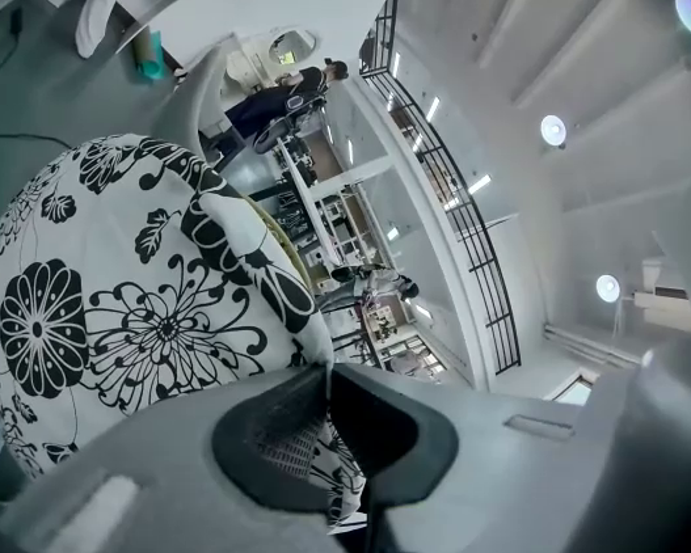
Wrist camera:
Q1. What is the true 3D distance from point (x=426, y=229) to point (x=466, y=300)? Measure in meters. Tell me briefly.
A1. ~1.52 m

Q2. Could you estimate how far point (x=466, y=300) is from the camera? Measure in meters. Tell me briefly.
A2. Somewhere near 3.47 m.

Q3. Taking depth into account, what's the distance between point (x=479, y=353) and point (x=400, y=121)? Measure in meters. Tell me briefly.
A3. 5.07 m or so.

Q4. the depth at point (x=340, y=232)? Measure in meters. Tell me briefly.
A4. Somewhere near 3.56 m.

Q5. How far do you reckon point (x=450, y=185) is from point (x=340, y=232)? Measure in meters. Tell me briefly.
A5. I'd say 2.52 m.

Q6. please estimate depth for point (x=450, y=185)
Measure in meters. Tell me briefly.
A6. About 3.67 m from the camera.

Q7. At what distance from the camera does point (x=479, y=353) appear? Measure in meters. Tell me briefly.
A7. 3.52 m or so.

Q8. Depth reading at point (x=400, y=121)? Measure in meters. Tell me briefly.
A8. Its depth is about 3.55 m.

